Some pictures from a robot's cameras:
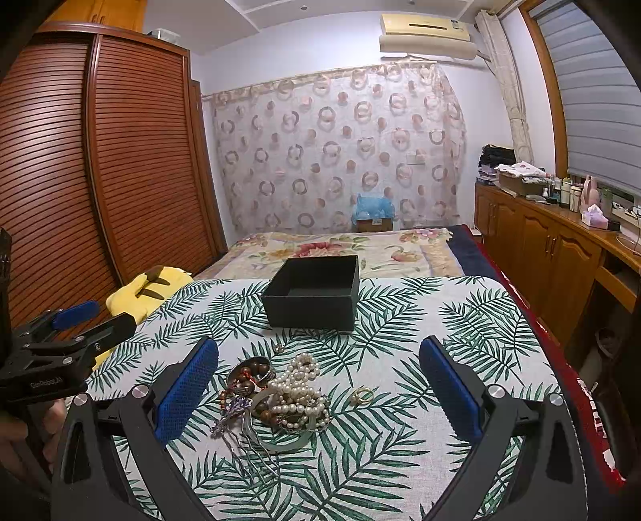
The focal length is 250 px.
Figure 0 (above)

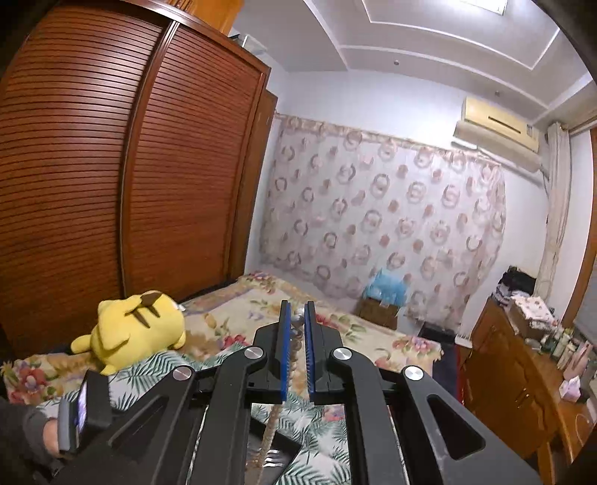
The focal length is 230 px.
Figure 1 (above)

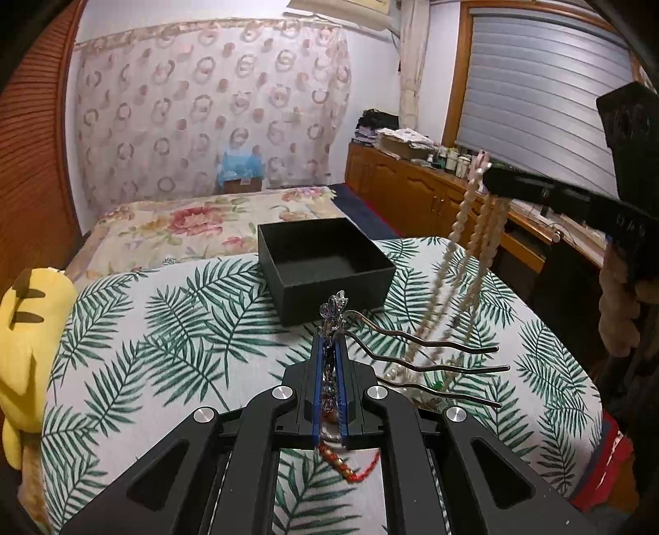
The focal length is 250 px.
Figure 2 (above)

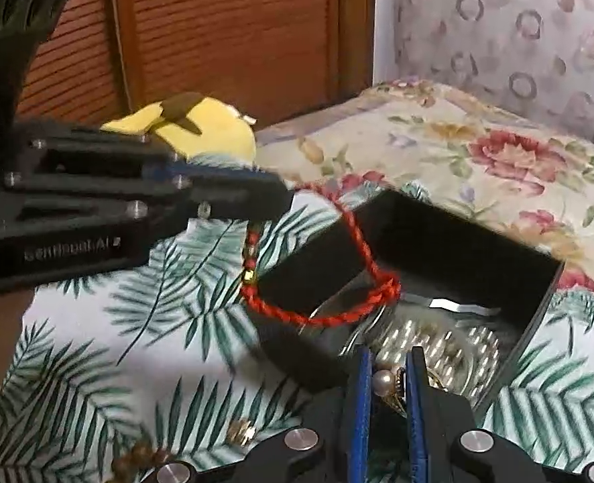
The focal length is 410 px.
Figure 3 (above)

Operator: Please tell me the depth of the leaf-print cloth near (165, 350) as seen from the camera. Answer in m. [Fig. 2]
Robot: 0.21 m
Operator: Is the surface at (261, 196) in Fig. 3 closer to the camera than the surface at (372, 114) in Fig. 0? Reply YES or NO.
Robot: YES
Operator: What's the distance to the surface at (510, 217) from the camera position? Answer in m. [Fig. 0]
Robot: 1.32 m
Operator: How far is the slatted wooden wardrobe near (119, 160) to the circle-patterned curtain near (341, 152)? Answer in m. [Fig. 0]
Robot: 1.74 m
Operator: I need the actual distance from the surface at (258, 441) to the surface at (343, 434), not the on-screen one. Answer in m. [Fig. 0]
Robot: 0.08 m
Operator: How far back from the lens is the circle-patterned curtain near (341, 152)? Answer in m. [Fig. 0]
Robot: 1.98 m
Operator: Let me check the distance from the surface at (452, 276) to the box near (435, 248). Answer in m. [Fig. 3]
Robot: 0.02 m
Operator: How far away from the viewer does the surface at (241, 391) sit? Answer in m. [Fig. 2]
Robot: 0.19 m
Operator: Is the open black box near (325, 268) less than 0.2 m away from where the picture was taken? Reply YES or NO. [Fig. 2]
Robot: NO
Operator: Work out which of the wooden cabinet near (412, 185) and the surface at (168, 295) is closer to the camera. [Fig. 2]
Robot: the surface at (168, 295)
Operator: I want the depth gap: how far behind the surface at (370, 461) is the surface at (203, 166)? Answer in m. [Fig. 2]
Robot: 1.53 m
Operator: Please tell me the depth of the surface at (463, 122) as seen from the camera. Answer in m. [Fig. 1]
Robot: 1.24 m
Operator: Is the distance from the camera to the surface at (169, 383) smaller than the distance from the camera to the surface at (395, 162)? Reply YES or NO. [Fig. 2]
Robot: YES
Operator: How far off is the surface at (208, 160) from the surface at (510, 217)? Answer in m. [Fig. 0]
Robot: 2.62 m
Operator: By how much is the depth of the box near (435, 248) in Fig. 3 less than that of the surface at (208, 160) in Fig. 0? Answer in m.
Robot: 1.79 m
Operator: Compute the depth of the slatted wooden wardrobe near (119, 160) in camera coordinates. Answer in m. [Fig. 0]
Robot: 0.71 m
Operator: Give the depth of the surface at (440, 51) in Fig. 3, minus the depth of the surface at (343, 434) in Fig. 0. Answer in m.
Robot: 1.75 m
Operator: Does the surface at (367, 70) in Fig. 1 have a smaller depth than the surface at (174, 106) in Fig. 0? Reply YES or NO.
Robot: NO
